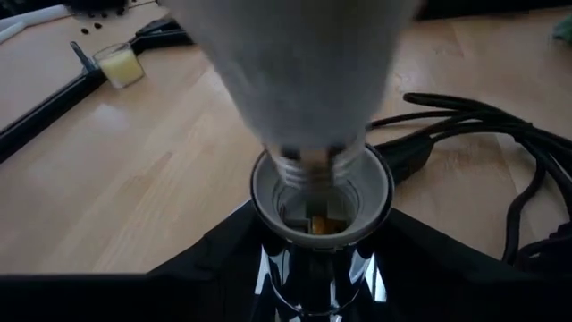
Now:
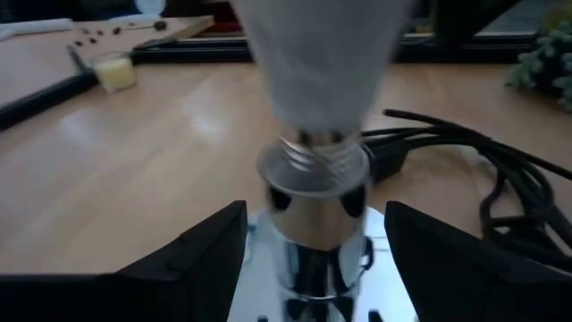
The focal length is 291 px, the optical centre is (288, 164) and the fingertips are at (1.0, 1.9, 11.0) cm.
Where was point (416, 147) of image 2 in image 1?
[443, 138]
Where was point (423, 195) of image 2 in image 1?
[449, 193]
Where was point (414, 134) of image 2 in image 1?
[439, 126]
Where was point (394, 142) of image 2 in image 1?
[416, 140]
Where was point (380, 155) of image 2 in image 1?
[399, 156]
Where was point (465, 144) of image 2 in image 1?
[499, 131]
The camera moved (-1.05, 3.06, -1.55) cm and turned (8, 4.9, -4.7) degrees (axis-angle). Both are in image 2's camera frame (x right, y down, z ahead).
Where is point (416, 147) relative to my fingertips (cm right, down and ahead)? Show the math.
Match in image 1: (443, 138)
Lens distortion: small
Without the rotation = (443, 138) rotated by (-8, -4.9, 4.7) degrees = (412, 190)
Parallax in y = 190 - 147 = 43 px
Pixels from centre = 190 - 164 = 26 px
Depth = (focal length * move down - pixels from centre * move ahead) / parallax = (291 * 3.06 - 26 * (-1.55)) / 43 = (890.46 - (-40.3)) / 43 = 930.76 / 43 = 21.6 cm
Right of the camera = (x - centre x) * depth / focal length = (416 - 288) * 21.6 / 291 = 9.5 cm
Down from the camera = (y - centre y) * depth / focal length = (147 - 164) * 21.6 / 291 = -1.3 cm
Offset = (right, down, depth) - fingertips = (9.5, -1.3, 21.6) - (1.0, 1.9, 11.0) = (8.5, -3.2, 10.6) cm
Would the fingertips close on that exact spot? no
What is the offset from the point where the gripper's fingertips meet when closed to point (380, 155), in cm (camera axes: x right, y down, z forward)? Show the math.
Match in image 1: (399, 156)
Lens distortion: small
Without the rotation = (399, 156) rotated by (-8, -4.9, 4.7) degrees = (371, 204)
Parallax in y = 204 - 155 = 49 px
Pixels from centre = 204 - 164 = 40 px
Depth = (focal length * move down - pixels from centre * move ahead) / parallax = (291 * 3.06 - 40 * (-1.55)) / 49 = (890.46 - (-62)) / 49 = 952.46 / 49 = 19.4 cm
Right of the camera = (x - centre x) * depth / focal length = (380 - 288) * 19.4 / 291 = 6.1 cm
Down from the camera = (y - centre y) * depth / focal length = (155 - 164) * 19.4 / 291 = -0.6 cm
Offset = (right, down, depth) - fingertips = (6.1, -0.6, 19.4) - (1.0, 1.9, 11.0) = (5.1, -2.5, 8.4) cm
Would the fingertips close on that exact spot? no
